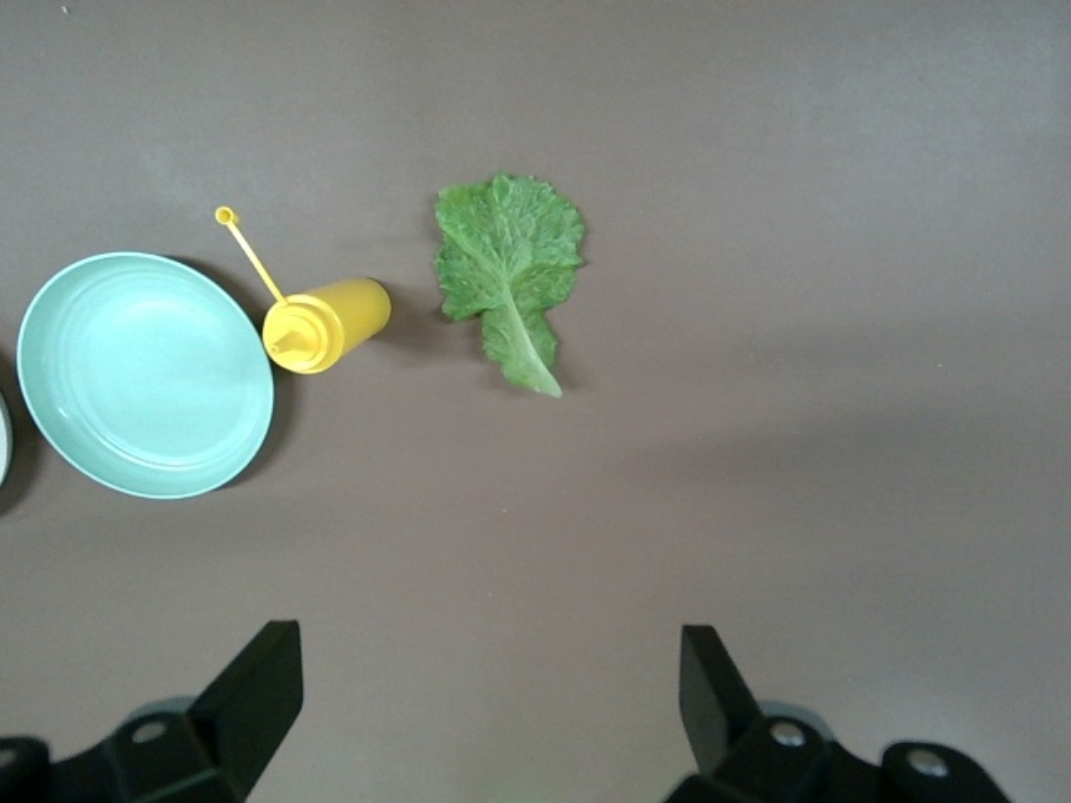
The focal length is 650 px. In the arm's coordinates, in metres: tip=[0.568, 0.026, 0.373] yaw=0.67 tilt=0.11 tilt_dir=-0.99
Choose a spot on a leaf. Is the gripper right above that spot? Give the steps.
Leaf: at (507, 260)
Going straight down, the gripper lands at: (524, 384)
Gap right in the picture ≈ -0.011 m
Gap up in the picture ≈ 0.092 m
Picture right, in the arm's axes = (cos(yaw), sin(yaw)) = (cos(0.67), sin(0.67)) = (0.784, 0.621)
Picture up, in the arm's axes = (-sin(yaw), cos(yaw)) = (-0.621, 0.784)
Move = gap right · picture right + gap up · picture up = -0.011 · (0.784, 0.621) + 0.092 · (-0.621, 0.784) = (-0.066, 0.065) m
Target = tip + move = (0.568, 0.026) + (-0.066, 0.065) = (0.502, 0.091) m
Distance to move = √((-0.066)² + 0.065²) = 0.093 m
Lined up (within 0.02 m)? 0.093 ≥ 0.02, so no
